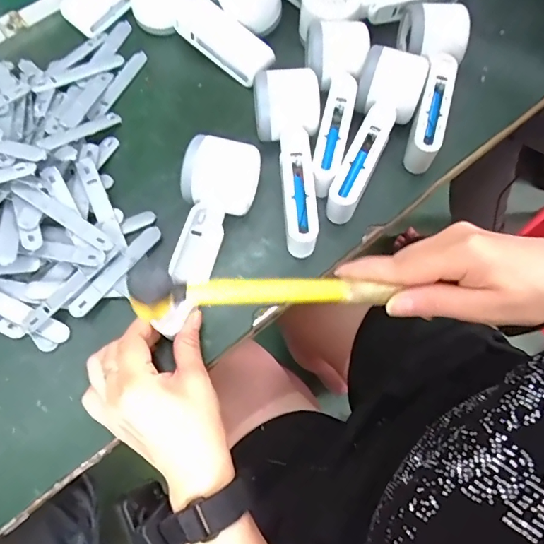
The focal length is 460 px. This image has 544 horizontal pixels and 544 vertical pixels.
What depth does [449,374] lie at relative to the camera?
0.469 metres

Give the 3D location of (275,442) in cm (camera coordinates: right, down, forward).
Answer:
(0.3, 18.8, 50.9)

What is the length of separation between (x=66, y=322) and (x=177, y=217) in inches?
5.07

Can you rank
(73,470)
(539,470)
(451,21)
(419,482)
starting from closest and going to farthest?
(539,470), (419,482), (73,470), (451,21)

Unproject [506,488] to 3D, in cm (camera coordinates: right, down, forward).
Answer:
(10.9, 10.1, 21.6)

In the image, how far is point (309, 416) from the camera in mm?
527

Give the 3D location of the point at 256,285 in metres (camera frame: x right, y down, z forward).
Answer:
(-0.010, 0.008, 0.282)

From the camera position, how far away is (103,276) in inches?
14.74

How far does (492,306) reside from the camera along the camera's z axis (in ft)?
0.891

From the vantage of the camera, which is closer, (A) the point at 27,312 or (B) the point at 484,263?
(B) the point at 484,263

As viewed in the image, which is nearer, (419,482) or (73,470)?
(419,482)

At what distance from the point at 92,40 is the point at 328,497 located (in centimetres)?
54.1

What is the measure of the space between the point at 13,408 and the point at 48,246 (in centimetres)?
12.7

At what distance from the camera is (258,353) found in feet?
1.803

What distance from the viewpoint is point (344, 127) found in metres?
0.395

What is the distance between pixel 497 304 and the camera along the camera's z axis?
0.270 metres

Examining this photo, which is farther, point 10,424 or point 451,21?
point 451,21

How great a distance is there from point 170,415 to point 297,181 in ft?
0.668

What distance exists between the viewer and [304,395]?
1.841ft

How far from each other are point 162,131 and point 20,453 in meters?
0.303

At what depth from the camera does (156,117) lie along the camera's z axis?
1.500 ft

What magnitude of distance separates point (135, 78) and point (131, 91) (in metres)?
0.018

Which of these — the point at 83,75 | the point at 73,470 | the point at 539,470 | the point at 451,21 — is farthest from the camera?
the point at 83,75
